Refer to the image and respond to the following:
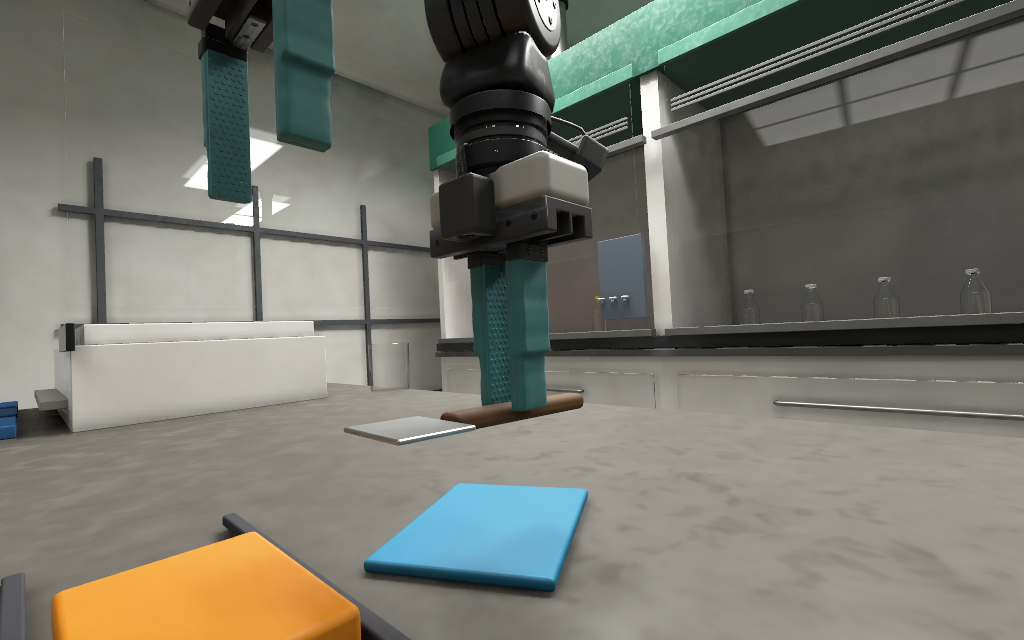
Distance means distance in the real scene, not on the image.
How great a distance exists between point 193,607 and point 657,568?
9.28 inches

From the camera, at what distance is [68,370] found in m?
0.90

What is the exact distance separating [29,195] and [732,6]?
132.00 inches

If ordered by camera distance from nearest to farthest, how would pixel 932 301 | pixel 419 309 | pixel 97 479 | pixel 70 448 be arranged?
pixel 97 479 → pixel 70 448 → pixel 932 301 → pixel 419 309

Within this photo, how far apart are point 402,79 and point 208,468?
382.2cm

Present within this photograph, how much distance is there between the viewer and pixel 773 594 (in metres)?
0.24

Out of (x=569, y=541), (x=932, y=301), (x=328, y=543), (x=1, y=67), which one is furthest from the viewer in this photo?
(x=1, y=67)

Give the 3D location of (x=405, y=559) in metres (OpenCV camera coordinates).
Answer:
(-0.065, 0.146, 0.285)

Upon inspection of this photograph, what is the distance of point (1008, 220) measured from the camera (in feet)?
5.80

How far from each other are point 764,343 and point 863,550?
155.7 centimetres

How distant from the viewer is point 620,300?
2066mm

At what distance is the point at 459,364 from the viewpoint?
9.404ft

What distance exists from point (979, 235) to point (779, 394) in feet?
3.52

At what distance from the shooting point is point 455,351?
9.485ft

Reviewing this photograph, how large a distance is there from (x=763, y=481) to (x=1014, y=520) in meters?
0.15

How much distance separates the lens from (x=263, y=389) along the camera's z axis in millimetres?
1094

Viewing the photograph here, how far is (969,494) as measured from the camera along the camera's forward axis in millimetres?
361

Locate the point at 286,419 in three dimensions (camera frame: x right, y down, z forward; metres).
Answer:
(-0.429, 0.189, 0.889)

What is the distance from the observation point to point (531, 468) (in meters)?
0.49

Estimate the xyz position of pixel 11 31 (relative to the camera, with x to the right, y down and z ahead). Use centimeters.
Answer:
(-250.7, -144.5, 234.0)

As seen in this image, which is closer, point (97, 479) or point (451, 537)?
point (451, 537)

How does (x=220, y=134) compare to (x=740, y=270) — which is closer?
(x=220, y=134)

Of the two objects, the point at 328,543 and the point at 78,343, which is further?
the point at 78,343
